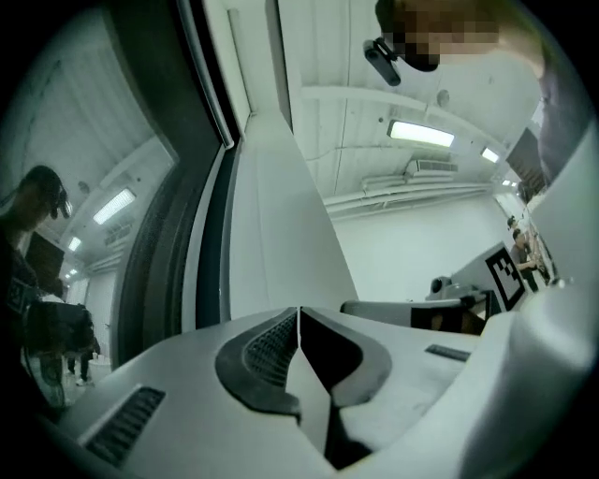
Between the point at (415, 136) and the point at (353, 181), the lens is nearest to the point at (415, 136).
The scene depth at the point at (204, 305) is 205mm.
The actual distance between the point at (227, 203) and the point at (423, 277) is close to 2819mm.
As far as I can tell, the point at (423, 277) is 1867mm from the camera.
The z-distance from the camera to the point at (251, 171) is 432mm.
The distance from the camera to the point at (321, 202) is 335mm.
